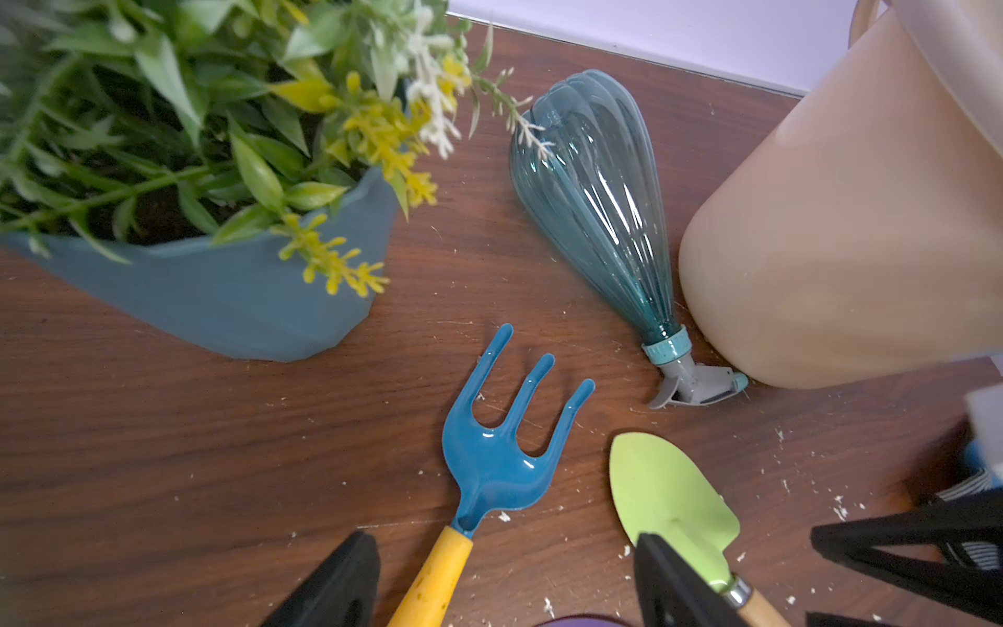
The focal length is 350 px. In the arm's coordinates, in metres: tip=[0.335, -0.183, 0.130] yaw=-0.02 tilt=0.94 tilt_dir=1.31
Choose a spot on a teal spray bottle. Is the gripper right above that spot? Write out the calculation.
Teal spray bottle: at (603, 216)
Going straight down, the gripper lands at: (438, 523)
Error right in the picture ≈ 0.086 m
Error up in the picture ≈ 0.168 m
Picture right, in the arm's axes = (cos(yaw), sin(yaw)) = (cos(-0.02), sin(-0.02)) = (1.000, -0.020)
Picture up, in the arm's axes = (-sin(yaw), cos(yaw)) = (0.020, 1.000)
Move = error right · picture right + error up · picture up = 0.086 · (1.000, -0.020) + 0.168 · (0.020, 1.000) = (0.089, 0.166) m
Goal = tip + move = (0.335, -0.183) + (0.089, 0.166) = (0.424, -0.017) m
Distance to move = √(0.089² + 0.166²) = 0.188 m
Lined up (within 0.02 m)? 0.188 ≥ 0.02, so no
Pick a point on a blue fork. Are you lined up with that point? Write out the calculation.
Blue fork: at (496, 461)
Going straight down, the gripper lands at: (438, 523)
Error right in the picture ≈ 0.030 m
Error up in the picture ≈ 0.030 m
Picture right, in the arm's axes = (cos(yaw), sin(yaw)) = (cos(-0.02), sin(-0.02)) = (1.000, -0.020)
Picture up, in the arm's axes = (-sin(yaw), cos(yaw)) = (0.020, 1.000)
Move = error right · picture right + error up · picture up = 0.030 · (1.000, -0.020) + 0.030 · (0.020, 1.000) = (0.031, 0.029) m
Goal = tip + move = (0.335, -0.183) + (0.031, 0.029) = (0.366, -0.154) m
Distance to move = √(0.031² + 0.029²) = 0.042 m
Lined up (within 0.02 m)? 0.042 ≥ 0.02, so no
